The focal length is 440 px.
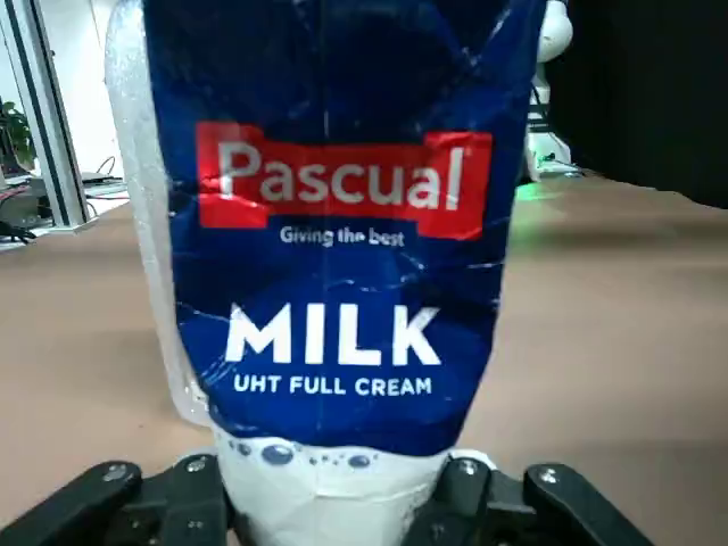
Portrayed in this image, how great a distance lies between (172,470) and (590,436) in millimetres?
238

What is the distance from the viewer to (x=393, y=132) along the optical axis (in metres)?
0.070

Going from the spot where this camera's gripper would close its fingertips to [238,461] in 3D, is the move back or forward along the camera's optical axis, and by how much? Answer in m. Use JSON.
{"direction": "back", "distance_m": 0.069}

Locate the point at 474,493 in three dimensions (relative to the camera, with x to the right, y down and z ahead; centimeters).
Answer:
(2.4, 4.6, 9.5)

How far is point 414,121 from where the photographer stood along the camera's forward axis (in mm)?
69

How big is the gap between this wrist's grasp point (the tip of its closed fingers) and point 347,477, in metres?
0.073

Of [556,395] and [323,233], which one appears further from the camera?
[556,395]

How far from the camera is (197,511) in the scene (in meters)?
0.082

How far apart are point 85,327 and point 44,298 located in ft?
0.362

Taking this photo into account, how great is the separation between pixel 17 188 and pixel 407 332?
906mm

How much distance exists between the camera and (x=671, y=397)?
0.288 meters

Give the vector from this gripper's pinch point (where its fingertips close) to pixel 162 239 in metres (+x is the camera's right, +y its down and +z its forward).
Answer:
(-0.097, -0.071, 0.072)

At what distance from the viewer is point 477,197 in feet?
0.240

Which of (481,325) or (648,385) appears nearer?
(481,325)

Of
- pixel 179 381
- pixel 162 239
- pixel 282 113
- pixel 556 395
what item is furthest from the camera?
pixel 556 395

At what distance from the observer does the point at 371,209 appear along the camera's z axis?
74 mm

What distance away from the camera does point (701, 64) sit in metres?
0.857

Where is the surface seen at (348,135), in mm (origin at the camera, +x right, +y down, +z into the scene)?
(-3, -23, 70)

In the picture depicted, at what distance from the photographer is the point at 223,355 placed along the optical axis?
0.257 feet

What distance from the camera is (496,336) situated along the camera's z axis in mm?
370

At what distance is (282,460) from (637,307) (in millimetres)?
430

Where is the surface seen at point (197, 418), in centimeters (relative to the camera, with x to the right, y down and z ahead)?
(-10.3, 8.5, 26.8)

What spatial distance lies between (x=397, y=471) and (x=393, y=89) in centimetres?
7.0

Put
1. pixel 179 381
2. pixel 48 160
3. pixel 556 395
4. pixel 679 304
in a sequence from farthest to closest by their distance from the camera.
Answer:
pixel 48 160 > pixel 679 304 > pixel 556 395 > pixel 179 381

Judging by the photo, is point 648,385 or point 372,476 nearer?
point 372,476

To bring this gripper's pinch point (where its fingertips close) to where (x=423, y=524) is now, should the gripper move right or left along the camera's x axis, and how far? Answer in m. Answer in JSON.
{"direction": "right", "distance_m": 0.018}

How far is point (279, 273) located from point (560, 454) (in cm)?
22.9
